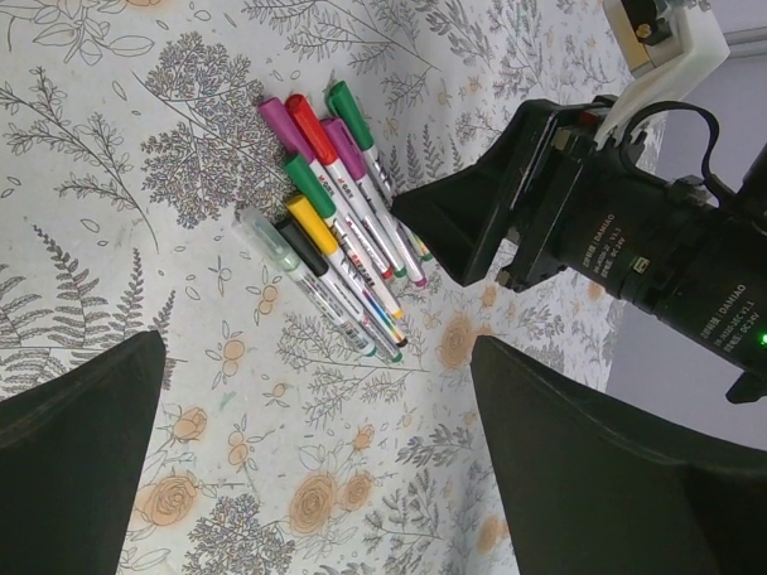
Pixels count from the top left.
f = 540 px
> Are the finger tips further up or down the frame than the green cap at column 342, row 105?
Down
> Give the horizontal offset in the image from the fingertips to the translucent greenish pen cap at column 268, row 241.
Left by 3 cm
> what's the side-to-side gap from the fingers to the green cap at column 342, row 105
Right by 1 cm
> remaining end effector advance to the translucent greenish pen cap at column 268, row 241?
12 cm
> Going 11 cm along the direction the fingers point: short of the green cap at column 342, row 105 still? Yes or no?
Yes
